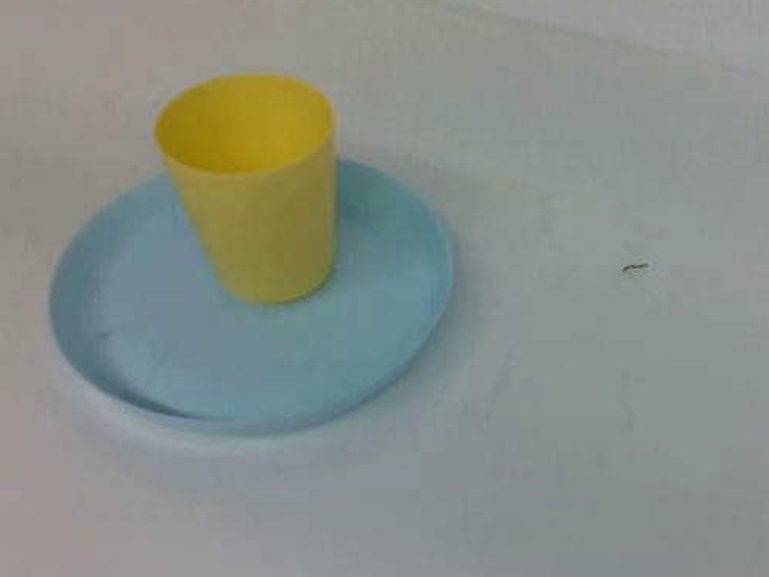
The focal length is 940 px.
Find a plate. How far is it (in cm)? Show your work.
Pixel: (370, 326)
Endpoints: (51, 319), (452, 284)
Apparent size = √((452 − 51)² + (319 − 284)²) = 403 px
Real size ≈ 18.4 cm
Depth = focal length × real size ÷ apparent size = 940 × 18.4 ÷ 403 = 42.9 cm
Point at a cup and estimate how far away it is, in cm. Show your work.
Pixel: (253, 187)
Endpoints: (245, 75), (245, 298)
Apparent size = 298 − 75 = 223 px
Real size ≈ 10.1 cm
Depth = focal length × real size ÷ apparent size = 940 × 10.1 ÷ 223 = 42.6 cm
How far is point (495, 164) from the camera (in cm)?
52.7
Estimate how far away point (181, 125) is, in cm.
41.3
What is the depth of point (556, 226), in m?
0.493
